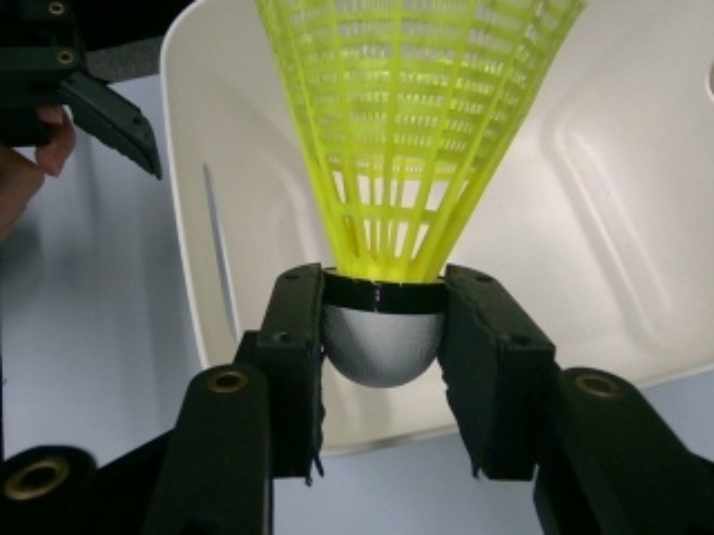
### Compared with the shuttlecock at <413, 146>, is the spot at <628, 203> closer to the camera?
No.

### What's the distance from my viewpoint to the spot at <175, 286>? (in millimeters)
About 298 millimeters.

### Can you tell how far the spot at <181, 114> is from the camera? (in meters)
About 0.183 meters.

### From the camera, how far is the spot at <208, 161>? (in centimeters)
About 21.2 centimeters.

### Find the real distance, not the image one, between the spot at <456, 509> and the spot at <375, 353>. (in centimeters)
About 21.3 centimeters.

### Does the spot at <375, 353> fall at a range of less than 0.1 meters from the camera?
Yes.

